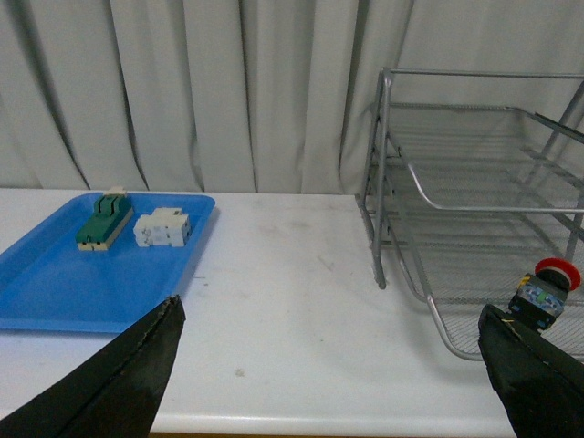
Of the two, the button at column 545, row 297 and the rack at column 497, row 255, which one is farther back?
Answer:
The rack.
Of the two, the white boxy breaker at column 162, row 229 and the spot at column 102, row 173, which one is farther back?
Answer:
The spot at column 102, row 173.
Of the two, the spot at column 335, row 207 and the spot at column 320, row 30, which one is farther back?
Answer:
The spot at column 335, row 207.
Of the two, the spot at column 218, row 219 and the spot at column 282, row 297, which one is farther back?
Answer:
The spot at column 218, row 219.
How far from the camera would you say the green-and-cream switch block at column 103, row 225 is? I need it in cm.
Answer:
~57.8 centimetres.
